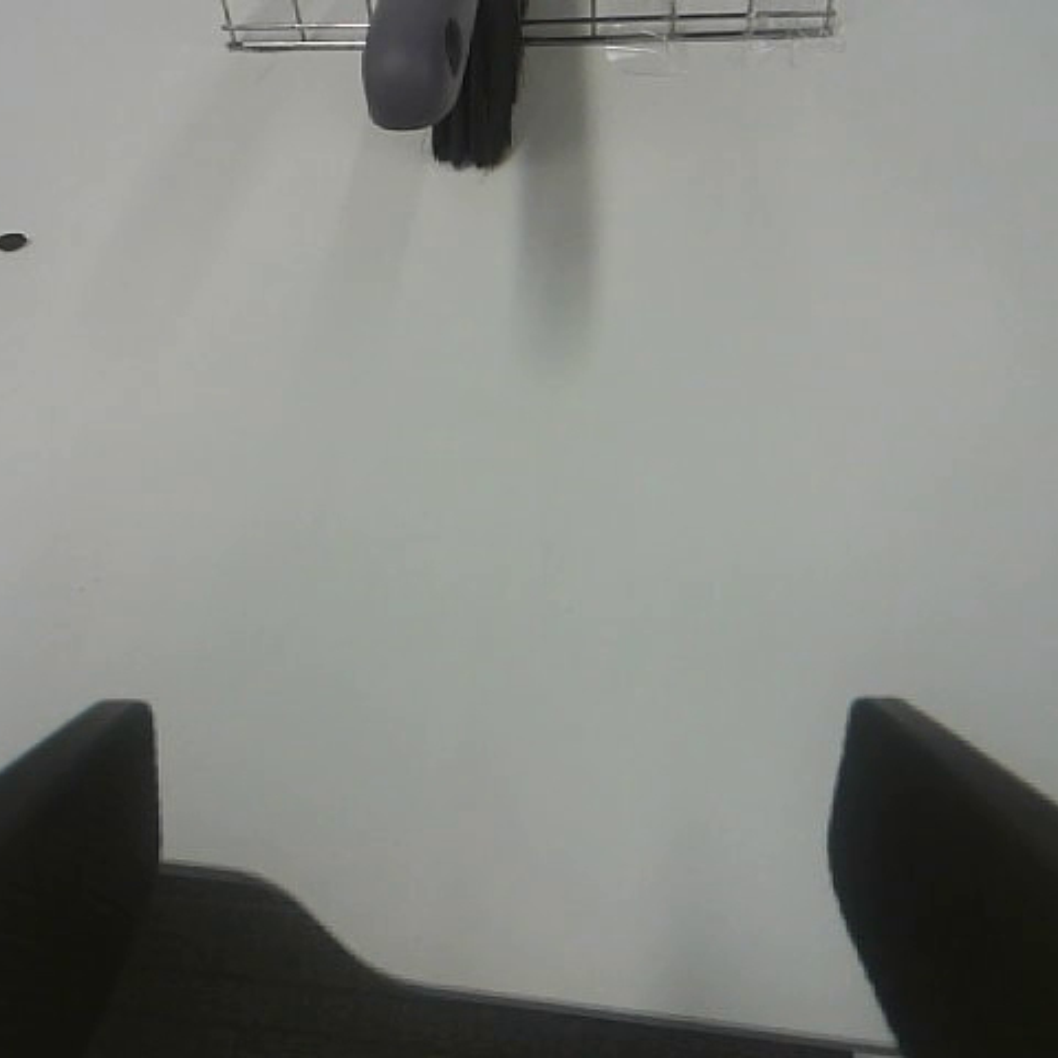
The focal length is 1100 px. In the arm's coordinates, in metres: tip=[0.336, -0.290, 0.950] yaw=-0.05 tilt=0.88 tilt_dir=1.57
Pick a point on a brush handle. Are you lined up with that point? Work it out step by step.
Brush handle: at (417, 38)
Going straight down, the gripper lands at: (528, 988)
Offset right in the image ≈ -0.026 m
Offset up in the image ≈ 0.253 m
Image right, in the arm's axes = (cos(yaw), sin(yaw)) = (cos(-0.05), sin(-0.05)) = (0.999, -0.050)
Image up, in the arm's axes = (-sin(yaw), cos(yaw)) = (0.050, 0.999)
Move = offset right × image right + offset up × image up = -0.026 × (0.999, -0.050) + 0.253 × (0.050, 0.999) = (-0.013, 0.254) m
Target = tip + move = (0.336, -0.290) + (-0.013, 0.254) = (0.323, -0.036) m
Distance to move = √((-0.013)² + 0.254²) = 0.254 m
Lined up (within 0.02 m)? 0.254 ≥ 0.02, so no
